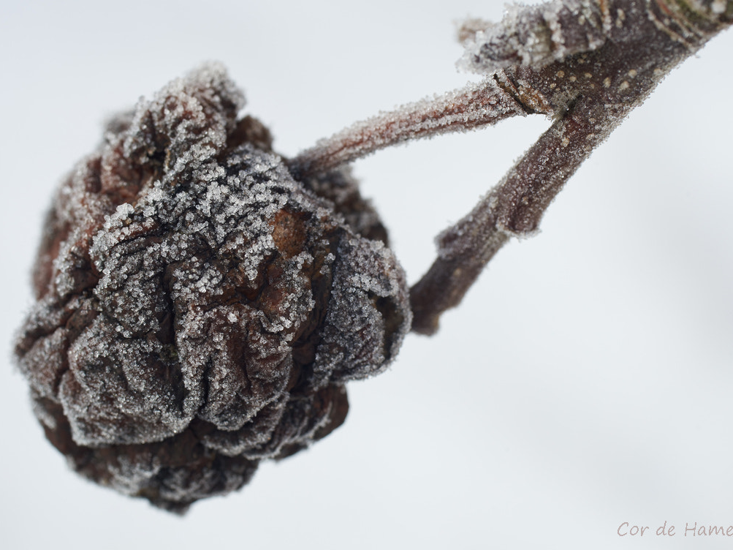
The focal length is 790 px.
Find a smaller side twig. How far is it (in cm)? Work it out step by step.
Pixel: (408, 126)
Endpoints: (289, 163), (510, 96)
Apparent size = sqrt((510 - 289)^2 + (163 - 96)^2) = 231 px
True size ≈ 2.0 cm
Depth = focal length * true size / apparent size = 790 * 2.0 / 231 = 6.8 cm
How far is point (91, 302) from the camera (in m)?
0.070
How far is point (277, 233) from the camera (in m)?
0.068
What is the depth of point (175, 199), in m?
0.069
